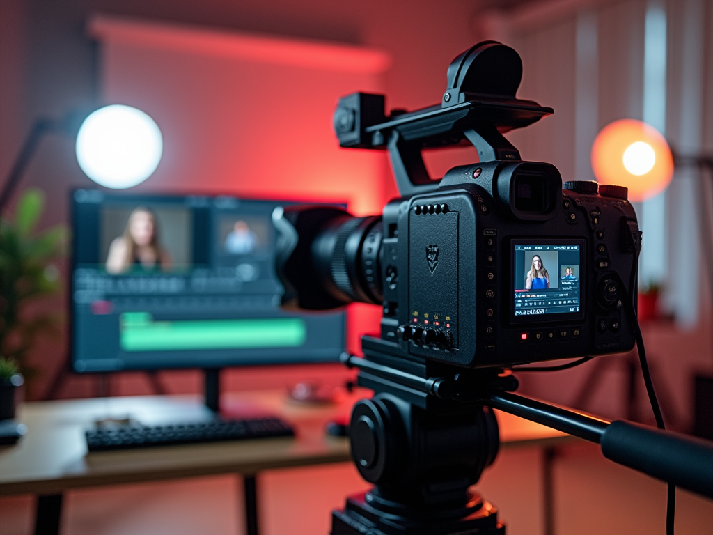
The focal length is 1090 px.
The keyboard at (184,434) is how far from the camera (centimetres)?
214.6

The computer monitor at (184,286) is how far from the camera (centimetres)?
238.2

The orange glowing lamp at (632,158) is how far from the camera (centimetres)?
344.6

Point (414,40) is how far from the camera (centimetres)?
469.1

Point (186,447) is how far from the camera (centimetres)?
212.2

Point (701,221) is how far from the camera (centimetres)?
394.1

